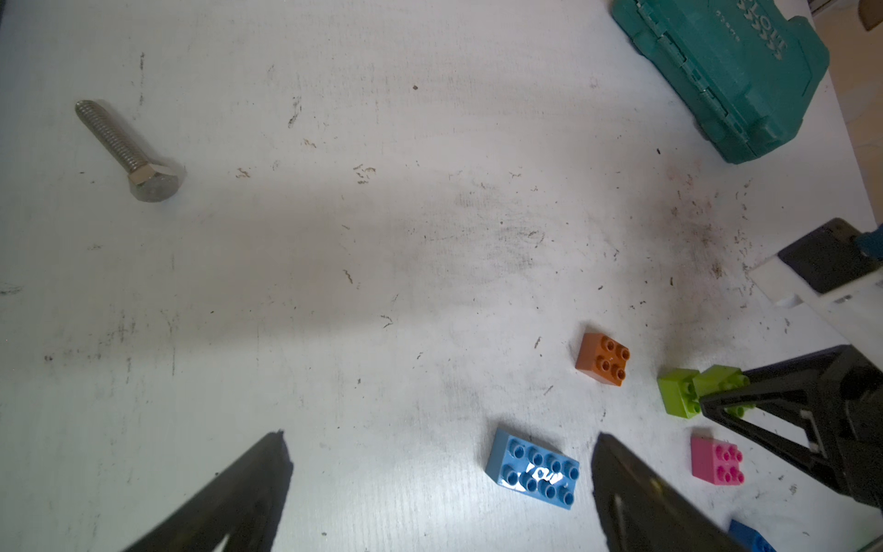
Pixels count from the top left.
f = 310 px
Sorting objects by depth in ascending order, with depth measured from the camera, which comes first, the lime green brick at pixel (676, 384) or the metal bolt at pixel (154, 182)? The metal bolt
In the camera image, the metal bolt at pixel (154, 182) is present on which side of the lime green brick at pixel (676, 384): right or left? Left
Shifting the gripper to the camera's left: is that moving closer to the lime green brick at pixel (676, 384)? No
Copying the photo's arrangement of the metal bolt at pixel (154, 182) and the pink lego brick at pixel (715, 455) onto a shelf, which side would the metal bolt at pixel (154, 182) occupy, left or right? Left
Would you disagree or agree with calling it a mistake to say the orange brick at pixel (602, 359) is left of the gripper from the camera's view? Agree
